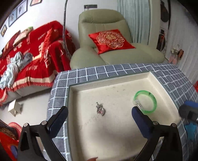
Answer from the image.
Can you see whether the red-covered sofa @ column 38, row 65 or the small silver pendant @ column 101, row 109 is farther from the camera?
the red-covered sofa

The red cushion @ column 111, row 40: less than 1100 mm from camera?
yes

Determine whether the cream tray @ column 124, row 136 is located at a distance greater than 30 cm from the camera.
no

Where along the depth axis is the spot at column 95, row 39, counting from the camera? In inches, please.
about 29.6 in

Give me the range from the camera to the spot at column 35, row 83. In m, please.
about 0.653 m

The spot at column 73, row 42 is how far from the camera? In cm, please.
about 122.0 cm

